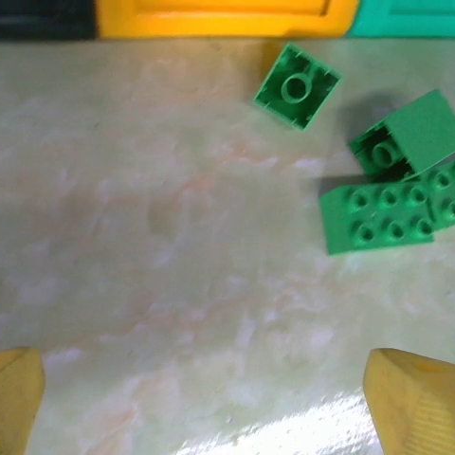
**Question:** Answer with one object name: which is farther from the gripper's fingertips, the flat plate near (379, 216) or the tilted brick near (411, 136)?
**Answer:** the tilted brick

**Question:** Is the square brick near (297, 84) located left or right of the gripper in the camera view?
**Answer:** right

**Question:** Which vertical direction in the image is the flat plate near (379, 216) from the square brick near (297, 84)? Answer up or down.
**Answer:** down

